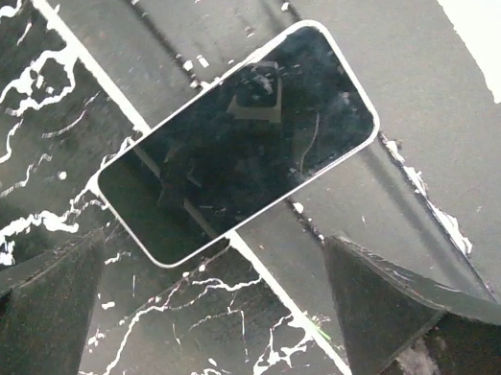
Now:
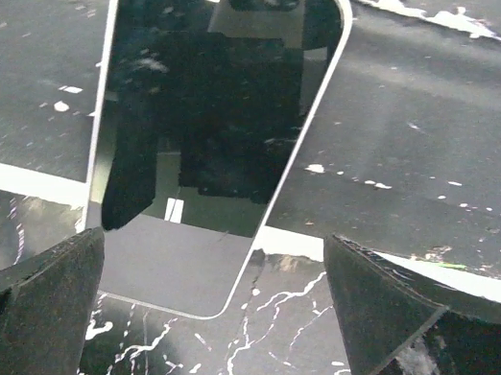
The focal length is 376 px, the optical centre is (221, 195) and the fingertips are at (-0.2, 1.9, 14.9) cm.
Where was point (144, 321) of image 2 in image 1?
[104, 243]
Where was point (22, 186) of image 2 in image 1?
[111, 90]
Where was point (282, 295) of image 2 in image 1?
[216, 282]
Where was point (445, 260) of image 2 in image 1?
[322, 327]
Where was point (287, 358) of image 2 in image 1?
[181, 336]
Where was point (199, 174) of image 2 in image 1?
[238, 160]
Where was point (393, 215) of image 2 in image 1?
[312, 274]
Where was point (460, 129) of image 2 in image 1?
[383, 237]
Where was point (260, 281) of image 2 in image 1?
[210, 262]
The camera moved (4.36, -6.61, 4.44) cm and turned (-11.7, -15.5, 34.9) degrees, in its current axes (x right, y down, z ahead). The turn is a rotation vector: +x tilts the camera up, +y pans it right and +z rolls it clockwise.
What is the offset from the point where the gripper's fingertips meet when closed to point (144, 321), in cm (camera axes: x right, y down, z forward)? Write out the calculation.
Match in image 1: (104, 243)
Lens distortion: small
Corrected for the turn = (104, 243) rotated by (11.7, 15.5, -34.9) degrees = (228, 196)
Parallax in y = 196 - 321 = -125 px
Pixels from centre = 196 - 195 = 1 px
Depth = (focal length * move down - pixels from centre * move ahead) / parallax = (376 * (-6.61) - 1 * 4.44) / (-125) = (-2485.36 - 4.44) / (-125) = -2489.8 / (-125) = 19.9 cm
Right of the camera = (x - centre x) * depth / focal length = (144 - 221) * 19.9 / 376 = -4.1 cm
Down from the camera = (y - centre y) * depth / focal length = (321 - 195) * 19.9 / 376 = 6.7 cm
Offset = (right, down, depth) - fingertips = (-4.1, 6.7, 19.9) - (-0.2, 1.9, 14.9) = (-3.9, 4.8, 5.0) cm
Would closing now pinch that exact spot? no
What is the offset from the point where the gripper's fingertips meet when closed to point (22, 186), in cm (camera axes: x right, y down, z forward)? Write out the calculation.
Match in image 1: (111, 90)
Lens distortion: small
Corrected for the turn = (111, 90) rotated by (11.7, 15.5, -34.9) degrees = (144, 70)
Parallax in x = 144 - 22 = 122 px
Pixels from centre = 144 - 221 = -77 px
Depth = (focal length * move right - pixels from centre * move ahead) / parallax = (376 * 4.36 - (-77) * 4.44) / 122 = (1639.36 - (-341.88)) / 122 = 1981.24 / 122 = 16.2 cm
Right of the camera = (x - centre x) * depth / focal length = (22 - 221) * 16.2 / 376 = -8.6 cm
Down from the camera = (y - centre y) * depth / focal length = (186 - 195) * 16.2 / 376 = -0.4 cm
Offset = (right, down, depth) - fingertips = (-8.6, -0.4, 16.2) - (-0.2, 1.9, 14.9) = (-8.4, -2.3, 1.3) cm
Would closing now pinch that exact spot? no
